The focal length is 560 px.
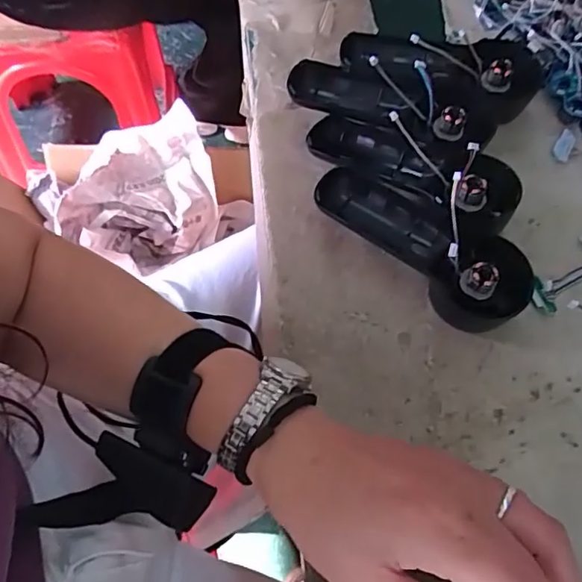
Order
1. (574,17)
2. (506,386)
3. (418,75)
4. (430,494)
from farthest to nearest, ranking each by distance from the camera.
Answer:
1. (574,17)
2. (418,75)
3. (506,386)
4. (430,494)

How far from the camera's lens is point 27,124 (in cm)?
132.2

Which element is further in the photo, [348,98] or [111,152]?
[111,152]

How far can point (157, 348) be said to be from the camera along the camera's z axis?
0.303 meters

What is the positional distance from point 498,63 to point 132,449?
1.239ft

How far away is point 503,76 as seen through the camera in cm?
42.6

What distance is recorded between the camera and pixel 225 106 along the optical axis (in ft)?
4.062

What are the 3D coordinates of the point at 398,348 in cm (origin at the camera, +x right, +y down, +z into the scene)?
(7.0, 3.7, 36.4)

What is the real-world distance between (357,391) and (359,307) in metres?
0.057

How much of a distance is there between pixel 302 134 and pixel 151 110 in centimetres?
68.8

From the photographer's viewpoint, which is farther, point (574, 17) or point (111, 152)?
point (111, 152)

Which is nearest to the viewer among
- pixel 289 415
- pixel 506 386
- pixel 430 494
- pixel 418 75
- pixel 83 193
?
pixel 430 494

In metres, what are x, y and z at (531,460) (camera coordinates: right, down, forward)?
(0.147, 0.103, 0.342)

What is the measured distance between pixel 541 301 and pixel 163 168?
64.2 centimetres

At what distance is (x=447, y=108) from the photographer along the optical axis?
0.406 m

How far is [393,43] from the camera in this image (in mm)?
438

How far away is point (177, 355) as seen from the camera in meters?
0.300

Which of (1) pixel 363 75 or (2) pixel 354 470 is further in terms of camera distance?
(1) pixel 363 75

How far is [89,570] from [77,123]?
1.397m

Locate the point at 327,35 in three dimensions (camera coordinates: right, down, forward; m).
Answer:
(0.031, -0.219, 0.479)

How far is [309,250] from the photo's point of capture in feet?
1.272

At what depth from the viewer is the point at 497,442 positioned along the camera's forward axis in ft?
1.125

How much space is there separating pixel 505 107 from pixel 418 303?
0.570ft
